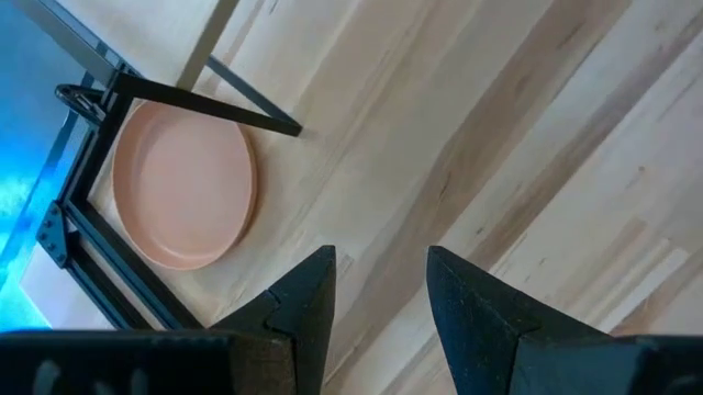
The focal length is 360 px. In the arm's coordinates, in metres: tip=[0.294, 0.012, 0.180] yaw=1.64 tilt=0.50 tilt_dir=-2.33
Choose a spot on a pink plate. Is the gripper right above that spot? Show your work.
Pink plate: at (183, 168)
Spot straight below the gripper: (449, 226)
Offset right in the picture ≈ -0.275 m
Offset up in the picture ≈ 0.059 m
Picture right, in the arm's axes = (cos(yaw), sin(yaw)) = (cos(1.64), sin(1.64)) = (-0.069, 0.998)
Picture up, in the arm's axes = (-sin(yaw), cos(yaw)) = (-0.998, -0.069)
Move = offset right × picture right + offset up × picture up = -0.275 × (-0.069, 0.998) + 0.059 × (-0.998, -0.069) = (-0.040, -0.279) m
New position = tip + move = (0.294, 0.012) + (-0.040, -0.279) = (0.254, -0.267) m
Length of the move = √((-0.040)² + (-0.279)²) = 0.282 m
Lined up (within 0.02 m)? 0.282 ≥ 0.02, so no
